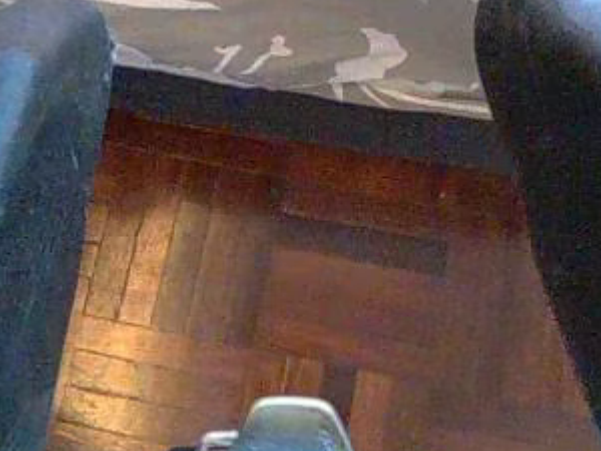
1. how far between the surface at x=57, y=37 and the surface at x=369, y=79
roughly 332 millimeters
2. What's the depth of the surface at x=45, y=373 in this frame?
74 millimeters.
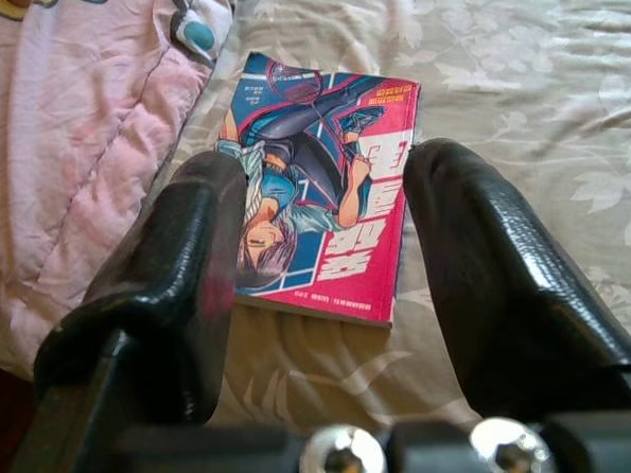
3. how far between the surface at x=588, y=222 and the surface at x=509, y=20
roughly 231 millimeters
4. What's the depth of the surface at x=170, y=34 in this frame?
377 millimeters.
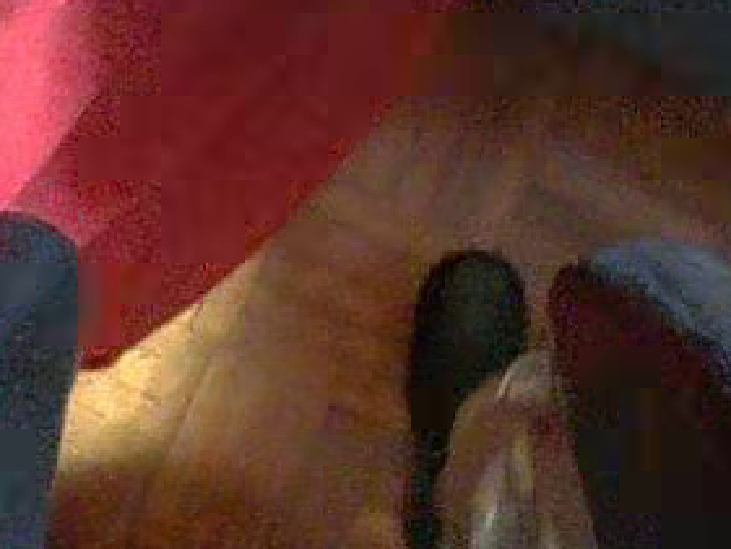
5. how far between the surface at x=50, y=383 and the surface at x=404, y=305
roughly 577 millimeters
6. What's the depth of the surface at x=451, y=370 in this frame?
640 millimeters.
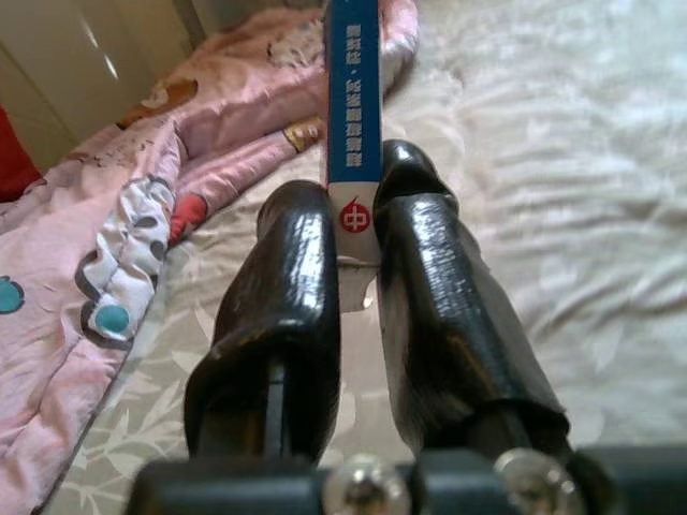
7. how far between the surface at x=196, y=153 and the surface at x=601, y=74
roughly 526 millimeters
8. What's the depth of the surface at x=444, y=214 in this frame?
74 millimeters.
